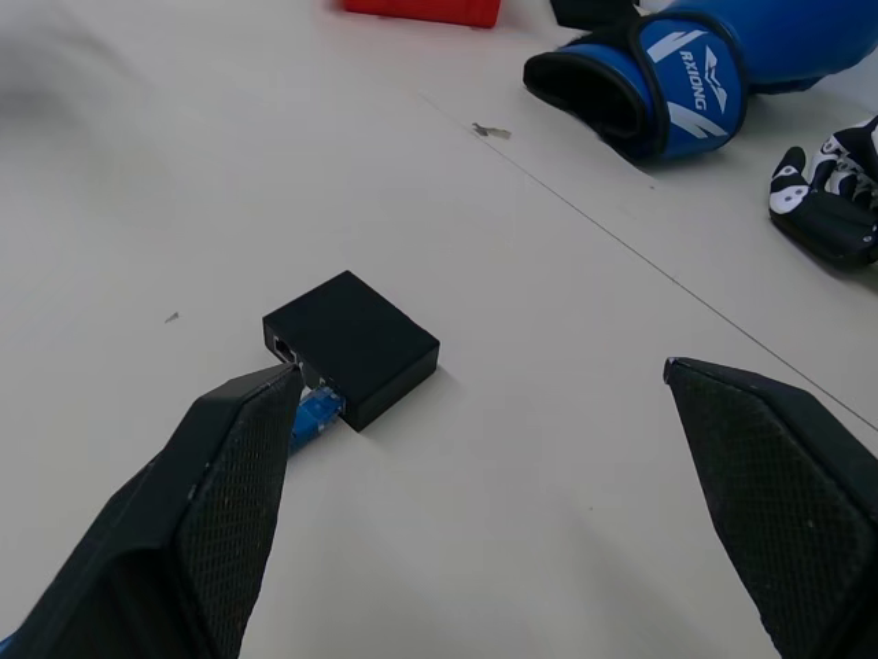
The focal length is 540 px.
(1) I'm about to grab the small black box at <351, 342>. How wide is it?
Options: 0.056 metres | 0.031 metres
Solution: 0.056 metres
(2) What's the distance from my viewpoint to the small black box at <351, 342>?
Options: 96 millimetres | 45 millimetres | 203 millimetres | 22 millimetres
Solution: 203 millimetres
